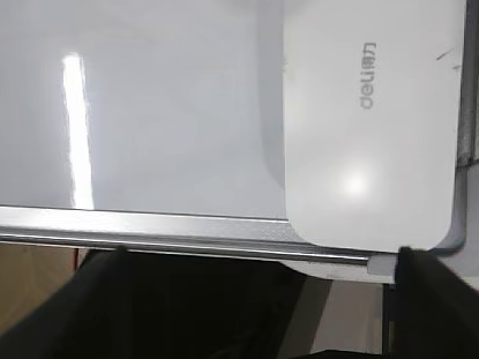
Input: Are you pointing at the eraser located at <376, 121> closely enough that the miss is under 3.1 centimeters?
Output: No.
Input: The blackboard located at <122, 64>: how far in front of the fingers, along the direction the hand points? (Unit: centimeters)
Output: 15.2 centimeters.
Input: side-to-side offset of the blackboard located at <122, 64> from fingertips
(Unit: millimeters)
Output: Left by 57 millimeters.
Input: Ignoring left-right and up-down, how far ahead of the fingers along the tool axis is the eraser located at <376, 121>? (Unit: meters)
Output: 0.086 meters.
